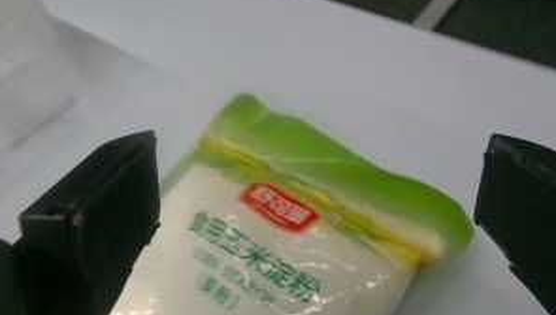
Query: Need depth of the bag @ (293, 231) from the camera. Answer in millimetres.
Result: 183 mm.
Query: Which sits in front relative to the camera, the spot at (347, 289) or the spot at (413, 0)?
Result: It looks like the spot at (347, 289) is nearer.
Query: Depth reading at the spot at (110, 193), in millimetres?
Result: Roughly 71 mm from the viewpoint.
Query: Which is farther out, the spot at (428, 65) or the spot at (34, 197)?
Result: Looks like the spot at (428, 65).
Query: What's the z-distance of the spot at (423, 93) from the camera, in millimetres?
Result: Roughly 286 mm.
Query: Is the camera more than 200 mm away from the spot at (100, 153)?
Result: nope
